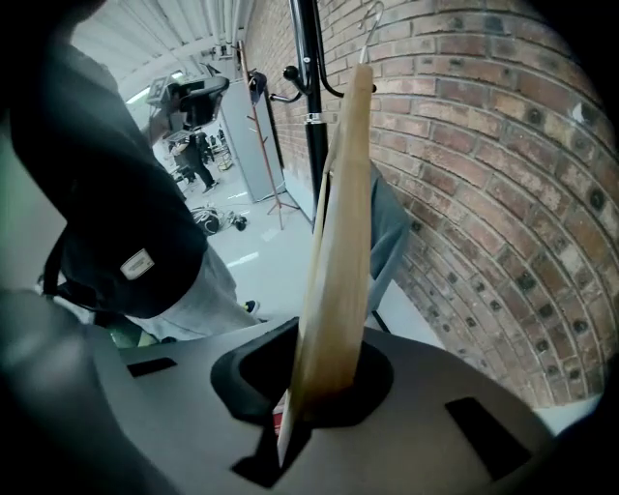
Operator: From the camera, how far is pixel (251,194), in centimeters? Round it. Don't use digits.
Robot: One hundred ninety centimetres.
Operator: In this picture, how far from the camera is pixel (304,163), in centimeters? Round it. Don't use digits.
Robot: One hundred eighteen centimetres.
Operator: Seen from the camera, which is farther off, pixel (221,159) or pixel (403,237)?
Robot: Pixel (221,159).
Operator: What distance separates pixel (274,123) from pixel (251,194), in centimeters? Round it. Don't use digits.
Robot: Ninety-nine centimetres.
Operator: Does pixel (400,171) appear deeper in the image than pixel (210,166)?
Robot: No.
